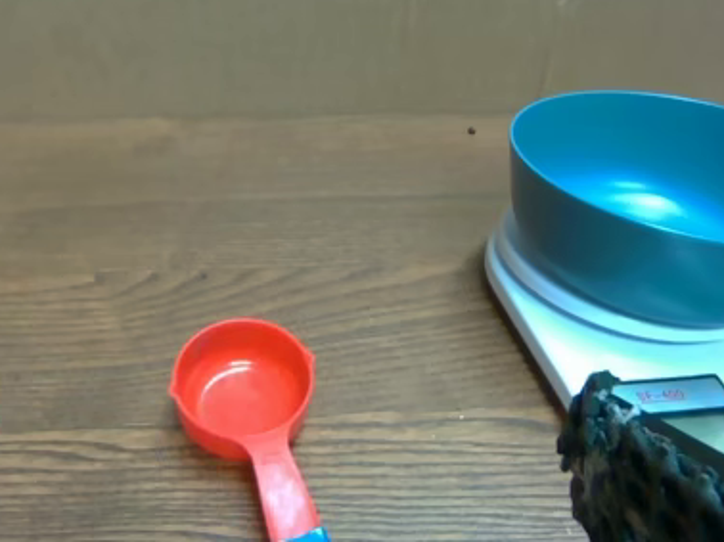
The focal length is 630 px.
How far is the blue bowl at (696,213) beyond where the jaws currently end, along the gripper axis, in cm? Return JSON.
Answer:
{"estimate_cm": 26.4}
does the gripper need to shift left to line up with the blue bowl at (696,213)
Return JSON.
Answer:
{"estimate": false}
